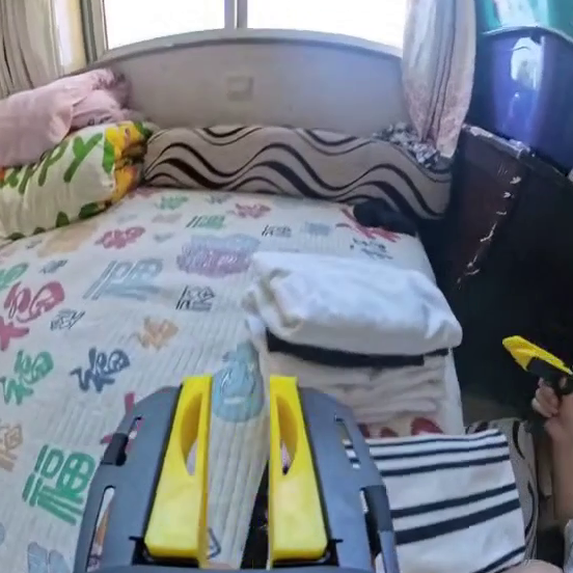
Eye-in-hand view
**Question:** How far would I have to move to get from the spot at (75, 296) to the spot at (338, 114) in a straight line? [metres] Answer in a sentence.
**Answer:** The spot at (75, 296) and the spot at (338, 114) are 1.189 metres apart.

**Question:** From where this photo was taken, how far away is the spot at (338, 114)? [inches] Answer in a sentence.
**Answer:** The estimated depth of the spot at (338, 114) from the camera is 45.9 inches.

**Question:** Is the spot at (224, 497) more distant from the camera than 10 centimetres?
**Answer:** Yes

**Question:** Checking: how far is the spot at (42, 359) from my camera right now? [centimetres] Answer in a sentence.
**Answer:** The spot at (42, 359) has a depth from the camera of 39.2 centimetres.

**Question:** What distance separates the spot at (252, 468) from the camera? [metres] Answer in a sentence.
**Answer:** The depth of the spot at (252, 468) is 0.316 metres.

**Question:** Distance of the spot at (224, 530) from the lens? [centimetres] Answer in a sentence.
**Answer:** From where the picture was taken, the spot at (224, 530) is about 24.8 centimetres away.

